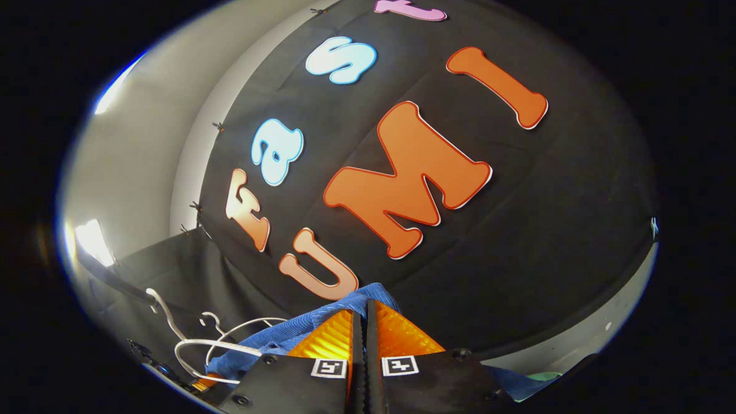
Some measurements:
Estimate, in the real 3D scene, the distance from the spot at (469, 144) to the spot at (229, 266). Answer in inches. Roughly 43 in in a straight line.
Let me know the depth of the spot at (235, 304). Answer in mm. Close to 680 mm.
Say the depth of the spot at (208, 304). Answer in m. About 0.66 m from the camera.
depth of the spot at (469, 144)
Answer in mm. It's 411 mm away.
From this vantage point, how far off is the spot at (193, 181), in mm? 800 mm.
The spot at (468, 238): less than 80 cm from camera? yes
